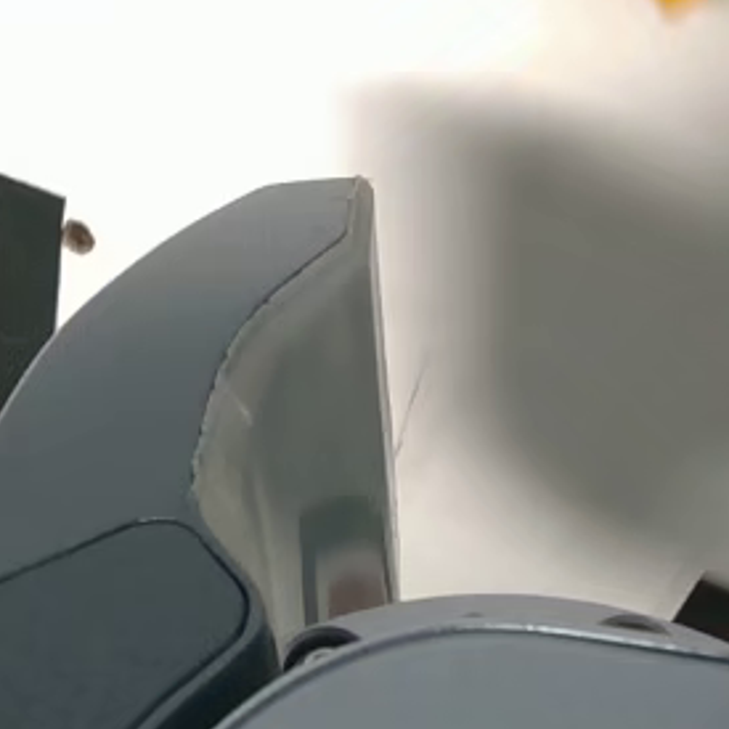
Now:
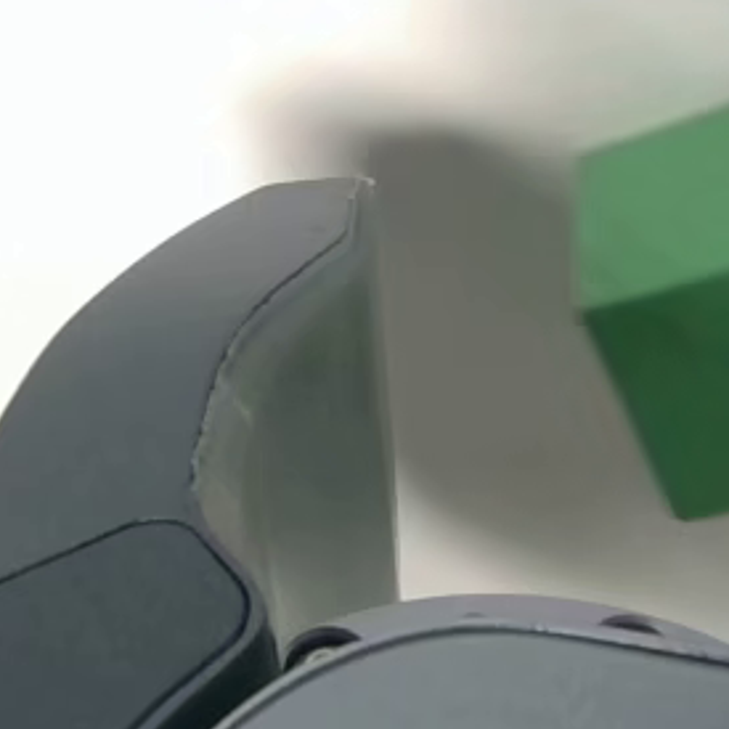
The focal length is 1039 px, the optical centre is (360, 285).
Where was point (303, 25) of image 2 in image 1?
out of view
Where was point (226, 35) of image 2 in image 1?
out of view
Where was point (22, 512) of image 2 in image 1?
on the gripper
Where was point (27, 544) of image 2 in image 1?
on the gripper
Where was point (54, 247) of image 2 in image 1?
out of view
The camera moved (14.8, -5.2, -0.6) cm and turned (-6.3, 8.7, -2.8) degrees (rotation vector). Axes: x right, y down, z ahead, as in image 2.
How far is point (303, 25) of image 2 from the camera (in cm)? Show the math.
Match in image 1: out of view, so can't triangulate
Depth ≈ 15.3 cm
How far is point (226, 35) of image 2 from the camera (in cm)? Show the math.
Match in image 1: out of view, so can't triangulate
Depth ≈ 15.6 cm
